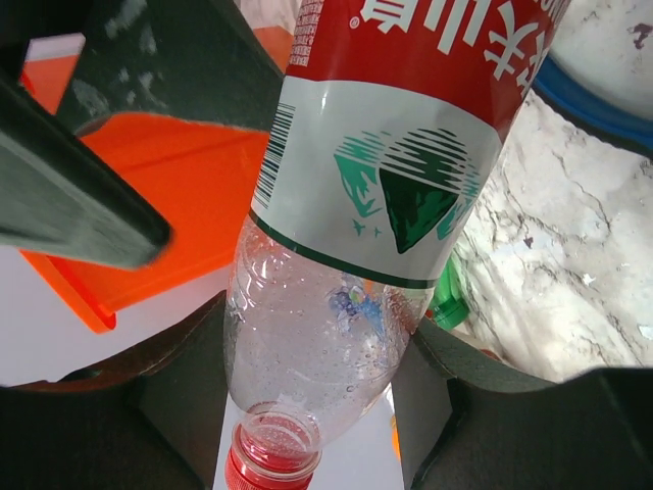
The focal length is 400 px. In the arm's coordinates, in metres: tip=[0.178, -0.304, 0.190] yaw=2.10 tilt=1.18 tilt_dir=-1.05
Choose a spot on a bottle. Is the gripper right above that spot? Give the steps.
Bottle: at (404, 91)
Spot straight below the gripper: (643, 185)
Error right in the picture: about 0.016 m (measured in the arm's xy plane; from this camera angle, the point appears left of the landing spot)
Error up in the picture: about 0.086 m
Picture right, in the arm's axes = (cos(yaw), sin(yaw)) = (cos(2.10), sin(2.10)) = (-0.505, 0.863)
Picture up, in the arm's axes = (-sin(yaw), cos(yaw)) = (-0.863, -0.505)
Move = error right * picture right + error up * picture up = 0.016 * (-0.505, 0.863) + 0.086 * (-0.863, -0.505) = (-0.082, -0.030) m
New position = tip + move = (0.178, -0.304) + (-0.082, -0.030) = (0.096, -0.334) m
Distance to move = sqrt((-0.082)^2 + (-0.030)^2) = 0.087 m
Lined up (within 0.02 m)? 0.087 >= 0.02, so no
